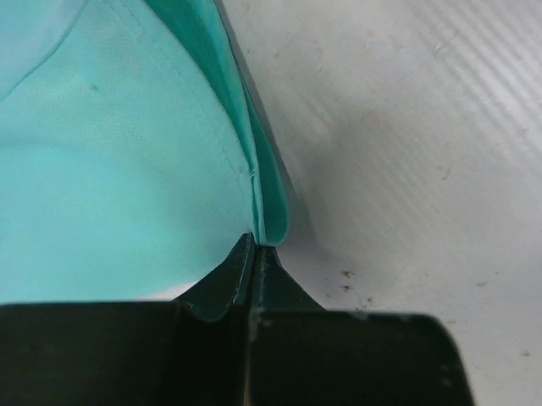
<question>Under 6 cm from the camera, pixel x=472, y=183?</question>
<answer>no</answer>
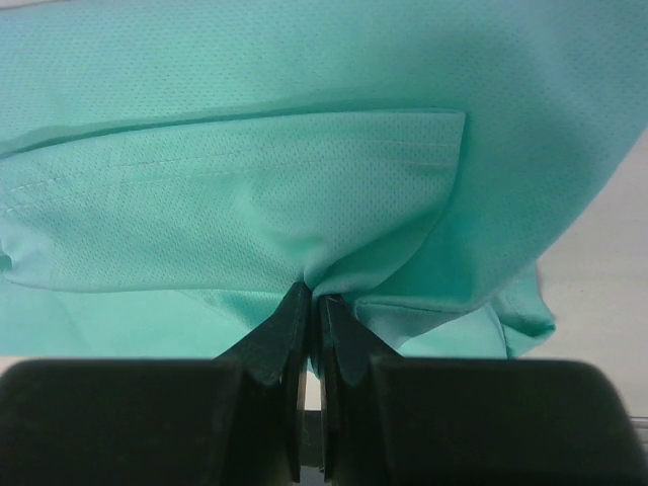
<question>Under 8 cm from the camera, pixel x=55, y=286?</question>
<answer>no</answer>
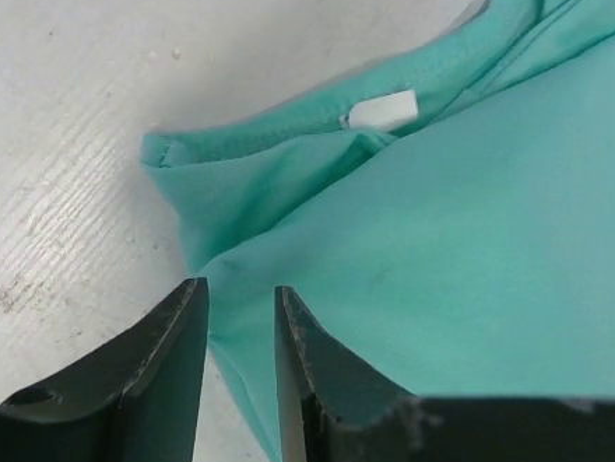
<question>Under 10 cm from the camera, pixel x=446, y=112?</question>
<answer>no</answer>
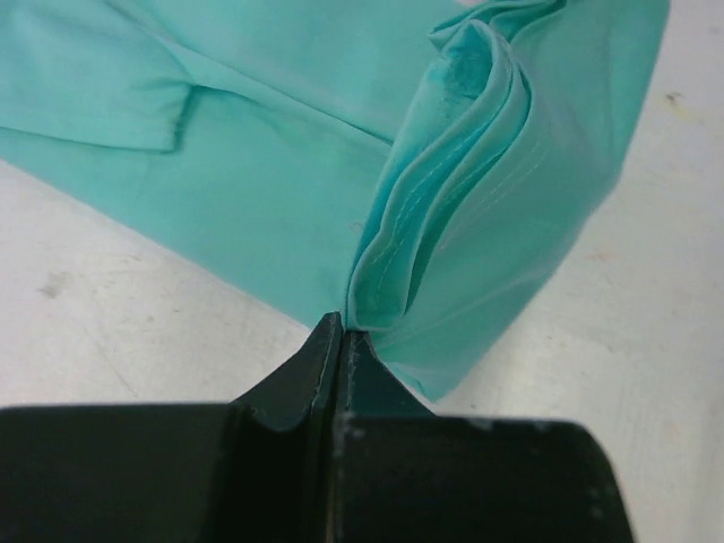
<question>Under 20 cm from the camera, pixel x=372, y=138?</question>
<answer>no</answer>
